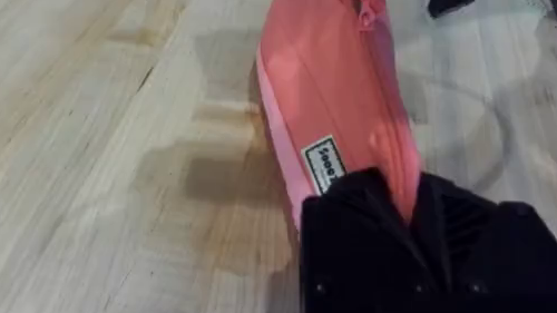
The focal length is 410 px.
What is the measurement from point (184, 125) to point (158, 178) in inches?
1.84

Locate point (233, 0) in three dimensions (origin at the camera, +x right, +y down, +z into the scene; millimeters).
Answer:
(-43, -148, 384)

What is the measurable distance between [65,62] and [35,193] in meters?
0.114

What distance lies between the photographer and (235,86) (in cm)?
31.8

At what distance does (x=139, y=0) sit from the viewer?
0.367 meters

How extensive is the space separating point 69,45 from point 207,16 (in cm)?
11.6

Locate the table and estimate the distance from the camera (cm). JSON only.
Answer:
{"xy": [75, 111], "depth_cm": 28.6}

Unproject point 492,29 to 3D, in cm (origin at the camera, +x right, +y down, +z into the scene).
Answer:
(22.2, -13.2, 41.0)

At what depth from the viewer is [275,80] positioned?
0.883ft

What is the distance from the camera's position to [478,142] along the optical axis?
1.031ft

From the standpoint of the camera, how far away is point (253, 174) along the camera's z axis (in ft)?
0.896

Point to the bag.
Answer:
(330, 90)

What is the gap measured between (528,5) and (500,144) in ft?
0.777

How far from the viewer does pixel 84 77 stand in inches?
12.03

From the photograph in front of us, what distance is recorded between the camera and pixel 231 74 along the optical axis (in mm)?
326

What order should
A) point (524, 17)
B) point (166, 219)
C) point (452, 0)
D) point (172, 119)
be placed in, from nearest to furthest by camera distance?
point (452, 0)
point (166, 219)
point (172, 119)
point (524, 17)

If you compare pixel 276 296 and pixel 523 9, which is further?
pixel 523 9

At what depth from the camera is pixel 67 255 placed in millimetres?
228

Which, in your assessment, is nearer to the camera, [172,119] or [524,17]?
[172,119]
